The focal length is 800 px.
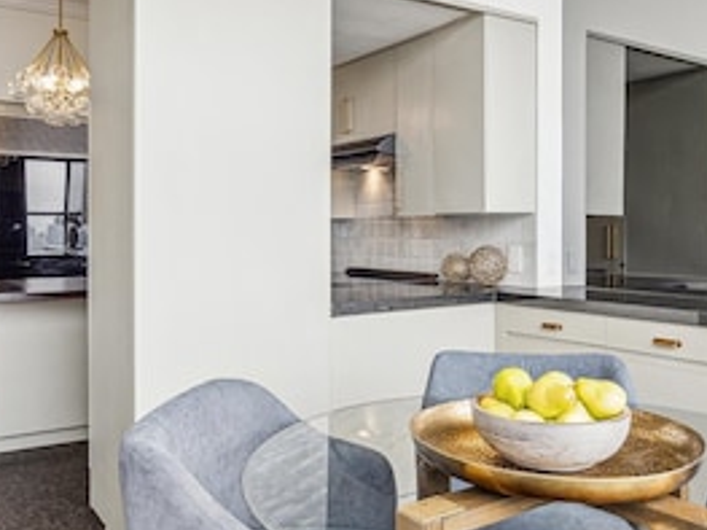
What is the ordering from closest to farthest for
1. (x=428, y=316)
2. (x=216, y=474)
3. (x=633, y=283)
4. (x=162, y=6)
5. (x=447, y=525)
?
(x=447, y=525) < (x=216, y=474) < (x=162, y=6) < (x=428, y=316) < (x=633, y=283)

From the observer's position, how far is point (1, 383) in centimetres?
437

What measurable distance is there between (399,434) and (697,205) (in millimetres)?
3889

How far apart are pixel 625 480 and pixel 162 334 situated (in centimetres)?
190

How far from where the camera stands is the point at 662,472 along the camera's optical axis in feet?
4.28

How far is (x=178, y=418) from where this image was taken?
1.65 meters

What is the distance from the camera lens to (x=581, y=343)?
3381 mm

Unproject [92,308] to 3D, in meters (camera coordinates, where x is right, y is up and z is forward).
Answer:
(-1.06, -0.18, 3.26)

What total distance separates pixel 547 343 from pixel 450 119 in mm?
1296

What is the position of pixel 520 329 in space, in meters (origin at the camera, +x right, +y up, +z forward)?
(0.77, -0.30, 3.69)

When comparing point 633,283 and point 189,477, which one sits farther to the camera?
point 633,283

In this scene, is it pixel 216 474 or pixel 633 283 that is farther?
pixel 633 283

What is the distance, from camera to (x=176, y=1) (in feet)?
9.21

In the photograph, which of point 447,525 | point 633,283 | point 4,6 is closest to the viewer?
point 447,525

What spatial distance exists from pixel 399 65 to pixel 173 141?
2.07m

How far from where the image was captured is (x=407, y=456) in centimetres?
173

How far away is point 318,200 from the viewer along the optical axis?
3.16m

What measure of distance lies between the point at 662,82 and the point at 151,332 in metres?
4.08

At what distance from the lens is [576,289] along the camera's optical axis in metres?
3.94

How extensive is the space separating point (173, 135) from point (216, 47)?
14.7 inches

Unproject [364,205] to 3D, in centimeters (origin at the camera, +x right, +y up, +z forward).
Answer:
(7, 41, 554)

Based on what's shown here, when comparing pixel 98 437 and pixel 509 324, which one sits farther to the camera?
pixel 509 324

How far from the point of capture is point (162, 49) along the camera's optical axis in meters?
2.79
